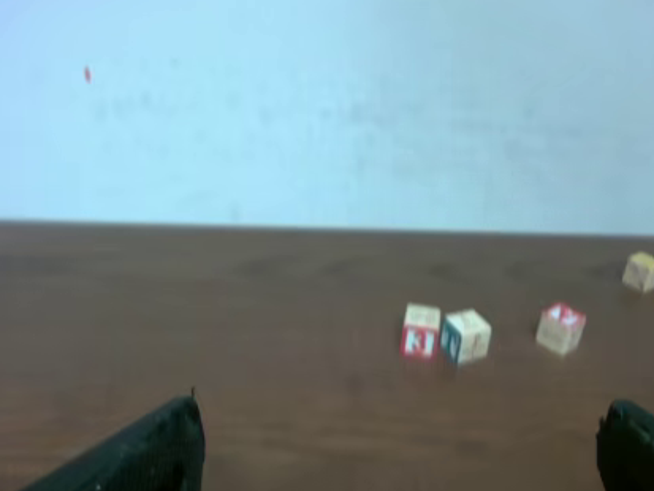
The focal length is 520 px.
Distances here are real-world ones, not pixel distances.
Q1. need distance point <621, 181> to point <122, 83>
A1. Looks like 597 mm.

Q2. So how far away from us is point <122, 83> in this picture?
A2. The camera is 560 mm from point <122, 83>.

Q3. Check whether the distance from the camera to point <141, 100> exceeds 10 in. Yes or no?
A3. Yes.

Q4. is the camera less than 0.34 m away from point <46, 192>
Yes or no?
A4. No.

